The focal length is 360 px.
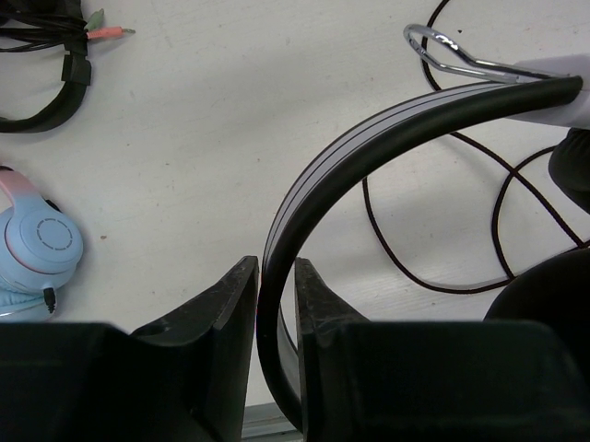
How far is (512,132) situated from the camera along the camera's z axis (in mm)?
329

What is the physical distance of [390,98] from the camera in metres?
0.340

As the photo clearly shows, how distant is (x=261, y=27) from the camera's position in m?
0.350

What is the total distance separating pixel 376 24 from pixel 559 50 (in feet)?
0.535

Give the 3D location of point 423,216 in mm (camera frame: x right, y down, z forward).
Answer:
(129, -7, 344)

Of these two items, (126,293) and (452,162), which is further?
(126,293)

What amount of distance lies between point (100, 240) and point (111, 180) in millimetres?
66

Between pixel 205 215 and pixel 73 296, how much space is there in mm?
176

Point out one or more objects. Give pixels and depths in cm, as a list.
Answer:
- black-and-white headband [369,138]: 10.2 cm

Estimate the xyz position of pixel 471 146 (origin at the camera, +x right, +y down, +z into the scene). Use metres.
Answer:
(0.171, -0.072, 0.335)

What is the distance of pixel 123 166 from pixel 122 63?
10.6cm

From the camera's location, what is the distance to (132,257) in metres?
0.381

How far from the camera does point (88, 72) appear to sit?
0.360m

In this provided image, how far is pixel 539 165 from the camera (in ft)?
1.078

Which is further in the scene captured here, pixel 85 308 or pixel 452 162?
pixel 85 308

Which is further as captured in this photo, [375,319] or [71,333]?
[375,319]

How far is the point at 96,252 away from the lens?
1.264ft

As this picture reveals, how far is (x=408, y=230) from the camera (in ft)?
1.135
